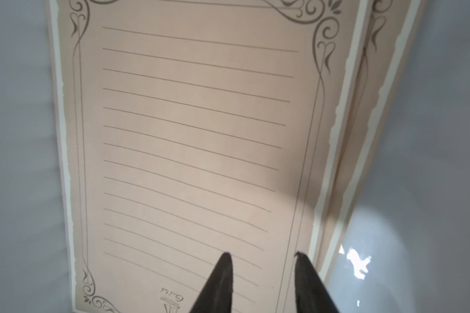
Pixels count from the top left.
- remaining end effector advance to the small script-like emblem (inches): 1.4
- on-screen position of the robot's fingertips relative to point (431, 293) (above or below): above
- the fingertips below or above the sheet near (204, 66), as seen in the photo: below
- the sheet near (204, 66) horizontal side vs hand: left
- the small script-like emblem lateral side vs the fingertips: left
